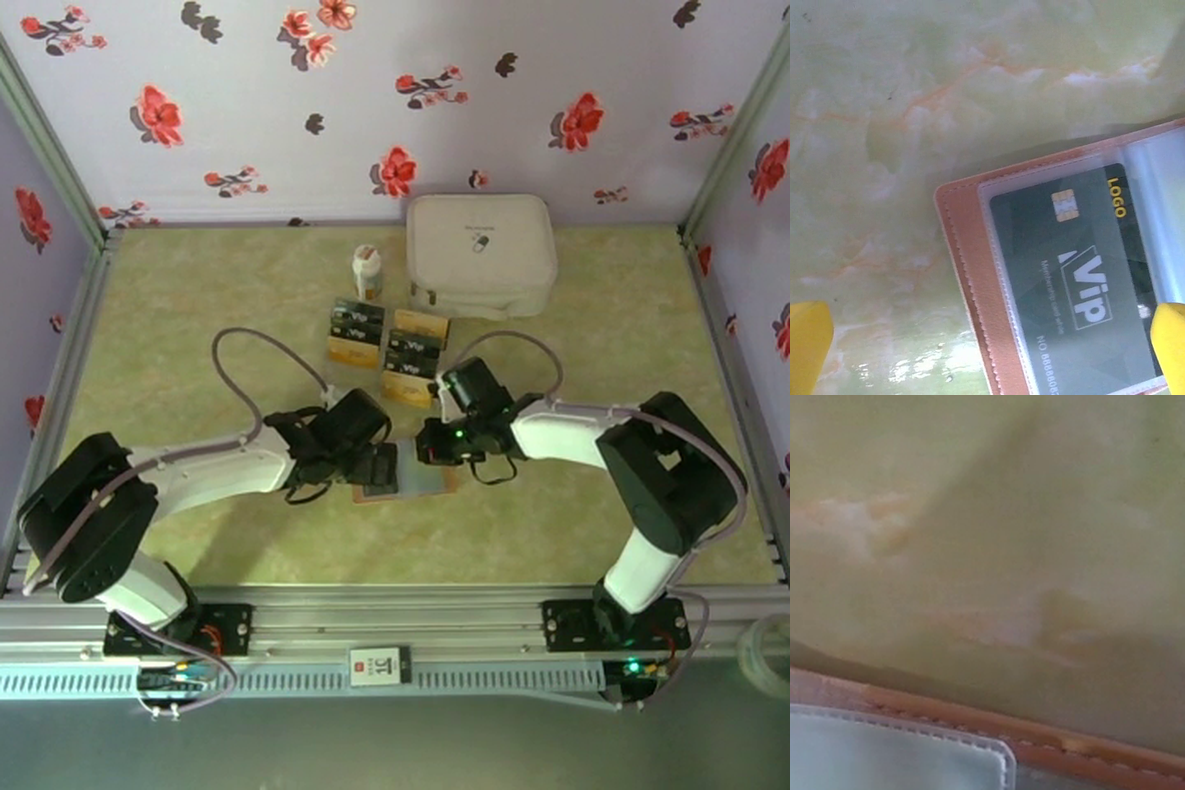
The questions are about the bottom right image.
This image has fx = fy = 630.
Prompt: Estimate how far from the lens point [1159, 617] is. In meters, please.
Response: 0.081m

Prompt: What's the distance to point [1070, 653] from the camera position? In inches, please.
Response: 3.4in

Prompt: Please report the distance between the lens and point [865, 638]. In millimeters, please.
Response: 97mm

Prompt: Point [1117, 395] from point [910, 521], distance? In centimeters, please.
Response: 3.2cm

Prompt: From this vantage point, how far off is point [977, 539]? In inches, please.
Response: 3.5in

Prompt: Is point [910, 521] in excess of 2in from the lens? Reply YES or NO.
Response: YES

